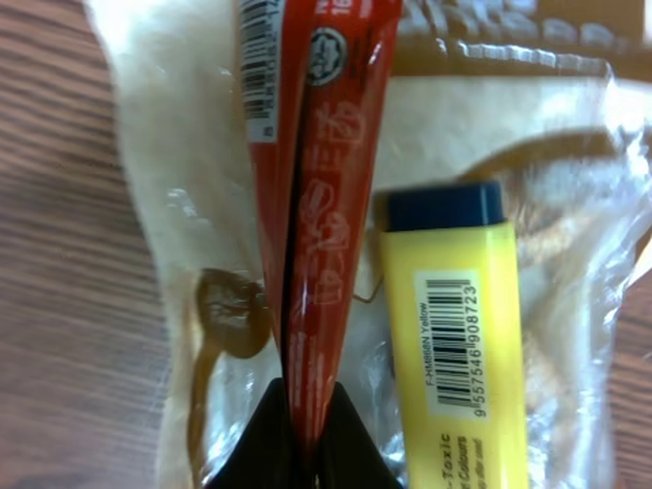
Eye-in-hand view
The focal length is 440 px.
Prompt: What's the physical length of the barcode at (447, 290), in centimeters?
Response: It's about 2.8 centimeters long.

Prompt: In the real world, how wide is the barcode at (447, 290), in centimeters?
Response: 1.1 centimeters, roughly.

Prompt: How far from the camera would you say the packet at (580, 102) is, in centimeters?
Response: Somewhere near 10.3 centimeters.

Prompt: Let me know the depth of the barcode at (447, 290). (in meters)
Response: The barcode at (447, 290) sits about 0.083 meters away.

